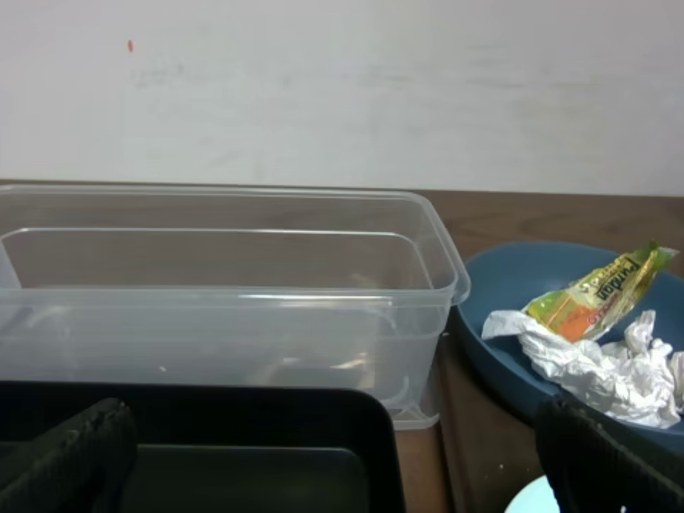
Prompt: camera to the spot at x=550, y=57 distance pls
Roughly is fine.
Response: 553 mm.

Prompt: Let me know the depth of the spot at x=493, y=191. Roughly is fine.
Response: 632 mm.

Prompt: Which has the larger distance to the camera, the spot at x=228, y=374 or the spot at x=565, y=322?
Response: The spot at x=565, y=322.

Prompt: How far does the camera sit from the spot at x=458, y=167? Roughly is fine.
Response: 621 mm.

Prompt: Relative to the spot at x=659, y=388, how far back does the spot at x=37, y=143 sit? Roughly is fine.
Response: 297 mm.

